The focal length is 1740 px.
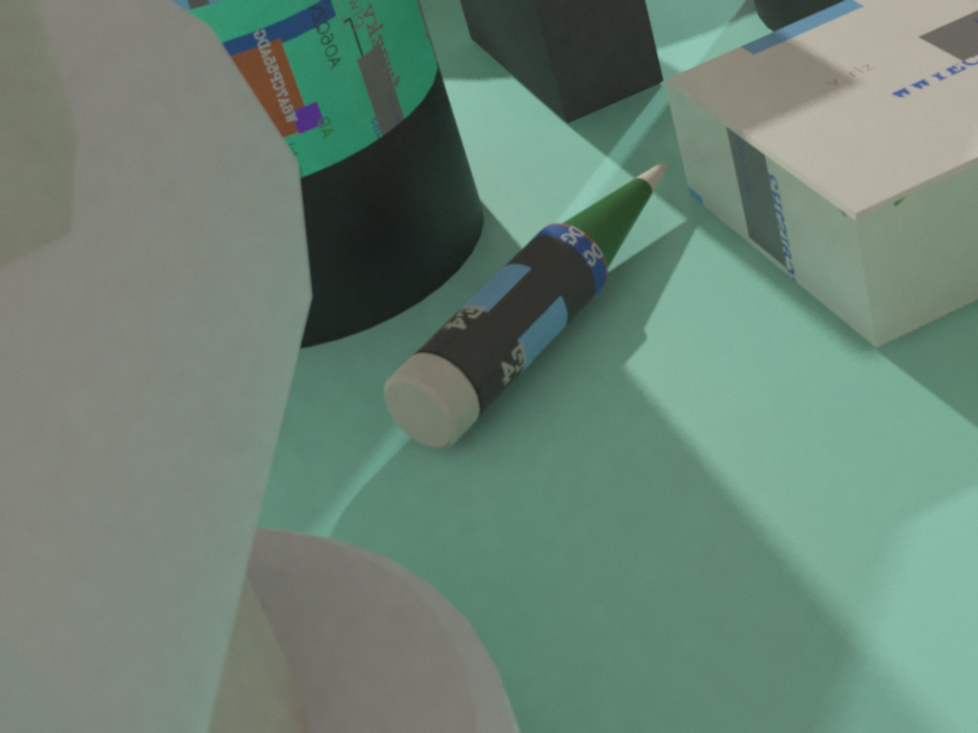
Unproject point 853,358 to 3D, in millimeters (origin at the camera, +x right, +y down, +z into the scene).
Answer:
(68, -2, 328)

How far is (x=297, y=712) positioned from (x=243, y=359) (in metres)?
0.059

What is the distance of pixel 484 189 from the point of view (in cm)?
41.7

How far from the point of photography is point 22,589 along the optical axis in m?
0.143

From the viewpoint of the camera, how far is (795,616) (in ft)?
0.913

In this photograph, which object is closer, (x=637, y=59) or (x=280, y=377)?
(x=280, y=377)

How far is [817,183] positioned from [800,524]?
2.64 inches

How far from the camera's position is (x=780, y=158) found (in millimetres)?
333

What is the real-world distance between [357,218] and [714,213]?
0.078 metres

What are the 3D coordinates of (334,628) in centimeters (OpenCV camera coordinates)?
(-2.2, 3.8, 25.1)

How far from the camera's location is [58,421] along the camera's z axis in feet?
0.515

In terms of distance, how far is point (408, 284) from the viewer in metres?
0.380

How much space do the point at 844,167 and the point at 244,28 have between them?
4.64 inches

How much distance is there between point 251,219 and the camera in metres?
0.211

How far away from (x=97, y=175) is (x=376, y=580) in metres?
0.093

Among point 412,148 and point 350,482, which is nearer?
point 350,482

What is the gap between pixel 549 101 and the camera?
0.438 meters

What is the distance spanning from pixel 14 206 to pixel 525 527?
0.162m

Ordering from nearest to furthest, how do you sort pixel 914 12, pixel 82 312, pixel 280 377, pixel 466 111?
1. pixel 82 312
2. pixel 280 377
3. pixel 914 12
4. pixel 466 111

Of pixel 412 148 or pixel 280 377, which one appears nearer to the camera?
pixel 280 377

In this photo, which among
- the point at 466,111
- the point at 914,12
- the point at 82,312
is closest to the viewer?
the point at 82,312

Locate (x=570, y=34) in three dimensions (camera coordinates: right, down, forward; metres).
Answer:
(0.020, -0.080, 0.421)

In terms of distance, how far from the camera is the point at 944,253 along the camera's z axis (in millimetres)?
322
